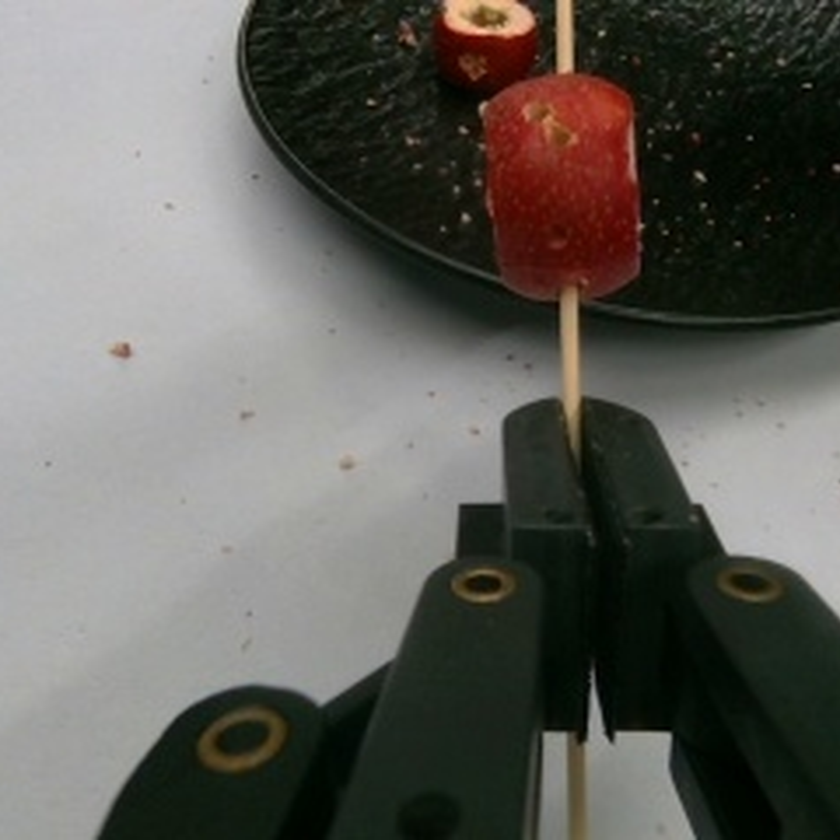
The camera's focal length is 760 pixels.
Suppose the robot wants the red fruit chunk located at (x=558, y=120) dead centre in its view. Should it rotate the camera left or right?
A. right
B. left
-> A.
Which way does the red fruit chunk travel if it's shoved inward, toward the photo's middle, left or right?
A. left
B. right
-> A.
